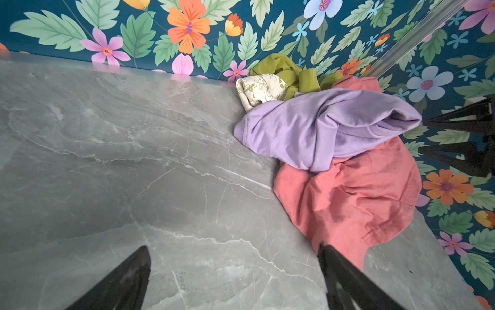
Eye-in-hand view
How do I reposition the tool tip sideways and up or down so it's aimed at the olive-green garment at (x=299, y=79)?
Right 14.3 centimeters, then up 6.0 centimeters.
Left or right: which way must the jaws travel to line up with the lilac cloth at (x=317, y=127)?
Right.
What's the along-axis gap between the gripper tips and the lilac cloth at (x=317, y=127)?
About 22.0 centimeters.
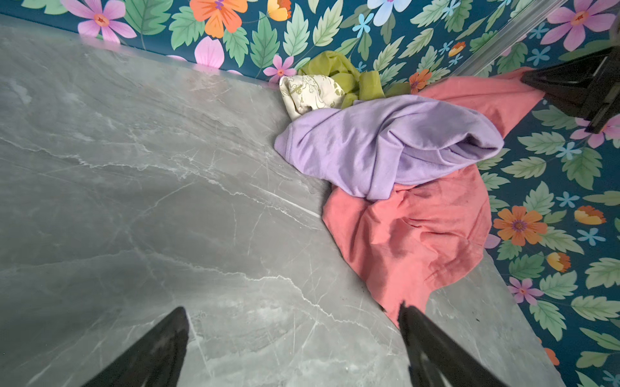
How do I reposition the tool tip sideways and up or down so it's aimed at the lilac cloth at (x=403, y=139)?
Right 14.9 centimeters, then up 1.9 centimeters.
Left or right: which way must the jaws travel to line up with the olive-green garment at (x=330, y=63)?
Right.
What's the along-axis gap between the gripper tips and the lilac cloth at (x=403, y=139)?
About 23.5 centimeters.
